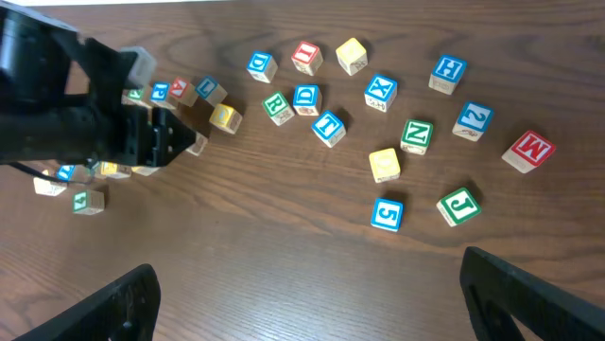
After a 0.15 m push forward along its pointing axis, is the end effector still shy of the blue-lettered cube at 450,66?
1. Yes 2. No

1

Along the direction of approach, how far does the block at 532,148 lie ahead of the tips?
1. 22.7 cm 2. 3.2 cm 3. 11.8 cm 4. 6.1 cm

1

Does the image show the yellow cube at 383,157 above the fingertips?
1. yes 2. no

1

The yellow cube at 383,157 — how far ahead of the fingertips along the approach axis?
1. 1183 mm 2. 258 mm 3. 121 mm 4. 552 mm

2

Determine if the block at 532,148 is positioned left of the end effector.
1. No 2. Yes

1

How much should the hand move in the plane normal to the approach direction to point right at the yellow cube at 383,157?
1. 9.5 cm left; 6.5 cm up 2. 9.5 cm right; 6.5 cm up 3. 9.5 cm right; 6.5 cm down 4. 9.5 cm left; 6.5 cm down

3

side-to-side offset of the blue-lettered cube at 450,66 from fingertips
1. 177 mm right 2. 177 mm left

1

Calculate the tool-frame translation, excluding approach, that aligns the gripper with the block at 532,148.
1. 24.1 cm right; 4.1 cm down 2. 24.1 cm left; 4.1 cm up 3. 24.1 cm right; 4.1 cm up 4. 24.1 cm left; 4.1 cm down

1

